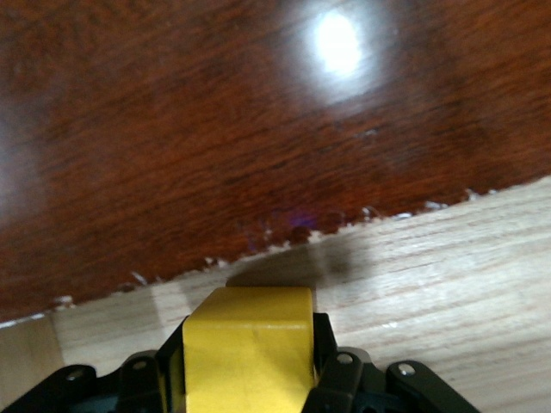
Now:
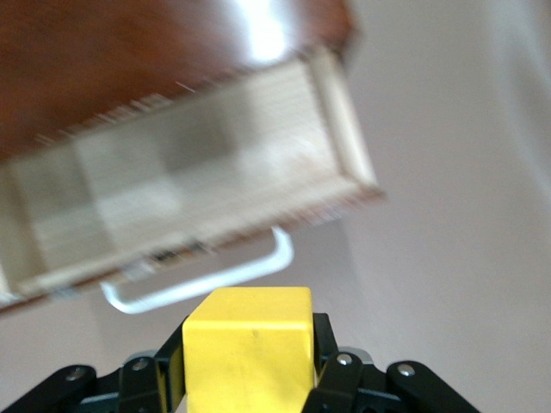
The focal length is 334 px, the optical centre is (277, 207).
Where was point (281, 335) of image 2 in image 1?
moved
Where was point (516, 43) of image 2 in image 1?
out of view
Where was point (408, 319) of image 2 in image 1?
out of view
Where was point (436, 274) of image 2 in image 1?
out of view
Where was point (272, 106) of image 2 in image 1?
hidden
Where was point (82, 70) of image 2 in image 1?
[162, 136]
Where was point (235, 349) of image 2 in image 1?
moved
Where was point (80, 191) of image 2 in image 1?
[139, 308]
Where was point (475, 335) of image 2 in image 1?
out of view
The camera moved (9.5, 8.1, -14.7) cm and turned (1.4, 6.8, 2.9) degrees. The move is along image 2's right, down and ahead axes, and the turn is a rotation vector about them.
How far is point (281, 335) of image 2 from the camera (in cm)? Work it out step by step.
In image 1: it moved, so can't triangulate
Estimated depth ≈ 12.3 cm
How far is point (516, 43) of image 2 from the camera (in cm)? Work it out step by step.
In image 1: out of view, so can't triangulate
Estimated depth ≈ 41.8 cm
